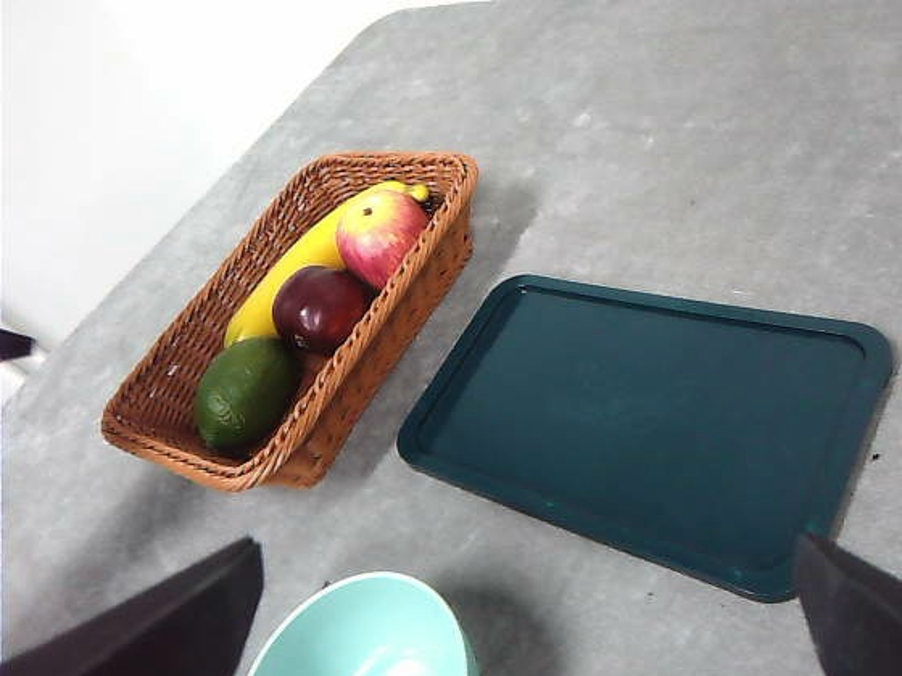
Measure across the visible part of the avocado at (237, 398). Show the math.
Actual size ≈ 8.0 cm
Edges: (198, 429), (292, 355)
Apparent size = sqrt((292 - 198)^2 + (429 - 355)^2) = 120 px
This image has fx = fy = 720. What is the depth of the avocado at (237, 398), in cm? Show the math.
Distance from the camera = focal length * actual size / apparent size = 720 * 8.0 / 120 = 48.0 cm
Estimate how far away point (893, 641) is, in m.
0.093
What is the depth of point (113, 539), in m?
0.537
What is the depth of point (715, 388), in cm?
41.1
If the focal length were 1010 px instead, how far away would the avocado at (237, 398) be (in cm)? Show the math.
Distance from the camera = focal length * actual size / apparent size = 1010 * 8.0 / 120 = 67.3 cm
